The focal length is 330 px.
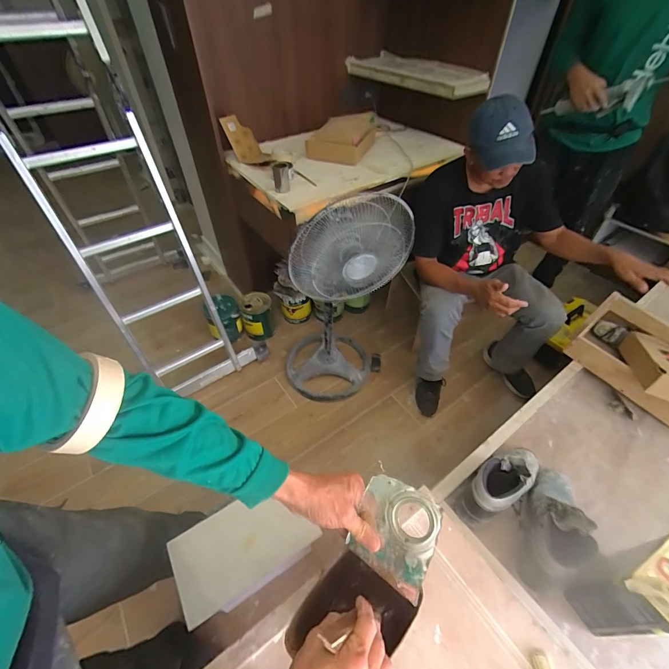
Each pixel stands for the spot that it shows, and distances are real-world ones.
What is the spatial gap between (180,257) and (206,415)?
2153 mm

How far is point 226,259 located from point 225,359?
0.752 m

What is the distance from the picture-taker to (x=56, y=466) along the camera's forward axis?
124.5 centimetres

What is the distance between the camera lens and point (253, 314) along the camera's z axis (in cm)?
166.2

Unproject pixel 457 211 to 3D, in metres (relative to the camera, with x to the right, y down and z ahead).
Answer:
(0.449, -0.449, 1.218)

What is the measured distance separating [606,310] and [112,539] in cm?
154.7

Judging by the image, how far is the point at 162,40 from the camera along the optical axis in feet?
4.141

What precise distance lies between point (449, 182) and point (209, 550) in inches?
55.72

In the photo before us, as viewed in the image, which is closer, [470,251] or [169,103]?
[470,251]

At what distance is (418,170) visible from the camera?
4.455ft

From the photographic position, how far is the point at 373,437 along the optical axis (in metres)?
1.479

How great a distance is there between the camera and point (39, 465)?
1.228m

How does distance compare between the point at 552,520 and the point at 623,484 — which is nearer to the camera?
the point at 552,520

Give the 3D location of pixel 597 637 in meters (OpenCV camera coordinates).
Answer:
(0.557, 0.642, 0.708)

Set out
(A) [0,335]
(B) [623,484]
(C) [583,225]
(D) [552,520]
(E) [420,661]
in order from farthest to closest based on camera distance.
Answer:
(C) [583,225]
(B) [623,484]
(D) [552,520]
(E) [420,661]
(A) [0,335]

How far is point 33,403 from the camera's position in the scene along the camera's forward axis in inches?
10.31

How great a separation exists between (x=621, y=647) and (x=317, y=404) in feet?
3.644

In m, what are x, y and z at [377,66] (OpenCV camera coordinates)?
(0.185, -1.146, 1.429)

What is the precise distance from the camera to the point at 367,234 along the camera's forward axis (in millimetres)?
1032

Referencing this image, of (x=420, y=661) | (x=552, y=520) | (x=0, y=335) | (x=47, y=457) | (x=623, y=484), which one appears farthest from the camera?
(x=47, y=457)

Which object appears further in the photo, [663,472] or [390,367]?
[390,367]

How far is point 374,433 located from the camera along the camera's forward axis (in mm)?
1481

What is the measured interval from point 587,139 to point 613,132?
108mm
